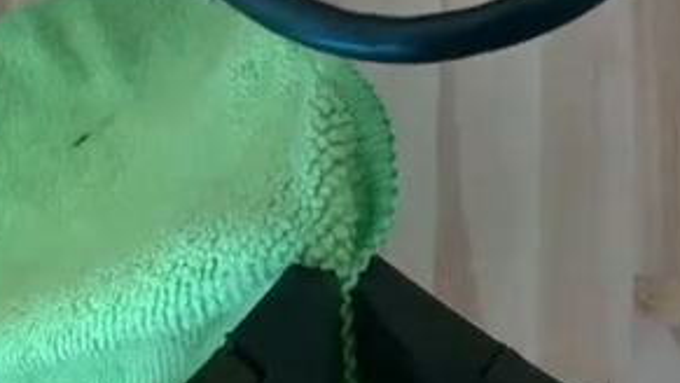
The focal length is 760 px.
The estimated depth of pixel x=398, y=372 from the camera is seventy-six millimetres.
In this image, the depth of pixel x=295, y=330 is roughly eighty millimetres.
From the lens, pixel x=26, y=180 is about two hundred eighty-seven millimetres away.
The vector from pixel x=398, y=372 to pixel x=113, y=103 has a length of two hundred forty-eight millimetres.
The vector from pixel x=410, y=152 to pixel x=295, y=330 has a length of two hundred fifty-four millimetres.
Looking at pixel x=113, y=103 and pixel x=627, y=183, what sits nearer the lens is pixel x=113, y=103.
